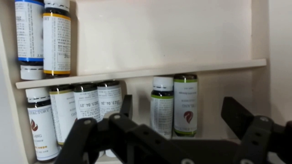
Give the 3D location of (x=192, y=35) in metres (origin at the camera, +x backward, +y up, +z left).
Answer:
(-0.177, 0.050, -0.049)

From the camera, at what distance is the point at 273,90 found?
159mm

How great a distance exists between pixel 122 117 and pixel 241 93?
0.459ft

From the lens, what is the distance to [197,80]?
0.184m

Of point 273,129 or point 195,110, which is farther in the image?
point 195,110

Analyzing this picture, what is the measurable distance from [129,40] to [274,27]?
13.8 cm

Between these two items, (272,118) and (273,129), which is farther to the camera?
(272,118)

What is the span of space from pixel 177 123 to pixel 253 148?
9.5cm

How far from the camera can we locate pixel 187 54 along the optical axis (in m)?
0.179

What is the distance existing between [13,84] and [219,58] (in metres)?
0.209

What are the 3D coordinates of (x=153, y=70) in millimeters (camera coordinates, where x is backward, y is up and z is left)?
(-162, 12, -6)

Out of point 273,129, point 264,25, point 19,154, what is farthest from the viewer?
point 19,154

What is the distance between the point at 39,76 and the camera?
16.7cm

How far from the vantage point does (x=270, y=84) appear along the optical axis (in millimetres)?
159

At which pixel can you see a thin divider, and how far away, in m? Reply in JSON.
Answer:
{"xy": [141, 72], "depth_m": 0.161}

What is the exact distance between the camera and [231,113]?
0.143 metres

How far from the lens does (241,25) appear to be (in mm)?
175

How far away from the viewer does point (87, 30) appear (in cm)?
17.7
